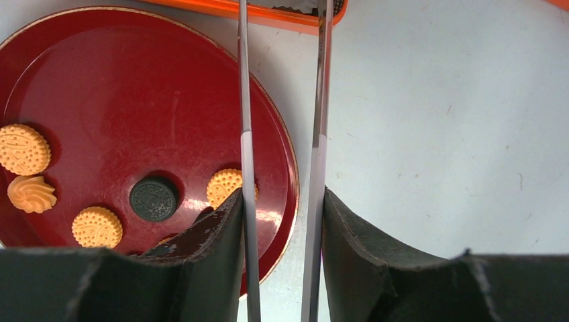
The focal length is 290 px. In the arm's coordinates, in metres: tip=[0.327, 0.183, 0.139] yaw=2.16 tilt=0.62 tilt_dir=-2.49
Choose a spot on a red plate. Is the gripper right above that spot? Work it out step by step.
Red plate: at (119, 82)
Spot straight below the gripper: (289, 149)
Offset right in the image ≈ -0.152 m
Offset up in the image ≈ 0.055 m
Image right, in the arm's axes = (cos(yaw), sin(yaw)) = (cos(2.16), sin(2.16)) = (-0.556, 0.831)
Image up, in the arm's axes = (-sin(yaw), cos(yaw)) = (-0.831, -0.556)
Move = offset right × image right + offset up × image up = -0.152 × (-0.556, 0.831) + 0.055 × (-0.831, -0.556) = (0.039, -0.157) m
Target = tip + move = (0.327, 0.183) + (0.039, -0.157) = (0.366, 0.026) m
Distance to move = √(0.039² + (-0.157)²) = 0.162 m
Lined up (within 0.02 m)? 0.162 ≥ 0.02, so no
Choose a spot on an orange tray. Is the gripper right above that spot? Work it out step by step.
Orange tray: at (301, 23)
Spot straight below the gripper: (289, 149)
Offset right in the image ≈ 0.007 m
Offset up in the image ≈ 0.094 m
Image right, in the arm's axes = (cos(yaw), sin(yaw)) = (cos(2.16), sin(2.16)) = (-0.556, 0.831)
Image up, in the arm's axes = (-sin(yaw), cos(yaw)) = (-0.831, -0.556)
Move = offset right × image right + offset up × image up = 0.007 × (-0.556, 0.831) + 0.094 × (-0.831, -0.556) = (-0.082, -0.046) m
Target = tip + move = (0.327, 0.183) + (-0.082, -0.046) = (0.245, 0.137) m
Distance to move = √((-0.082)² + (-0.046)²) = 0.094 m
Lined up (within 0.02 m)? 0.094 ≥ 0.02, so no
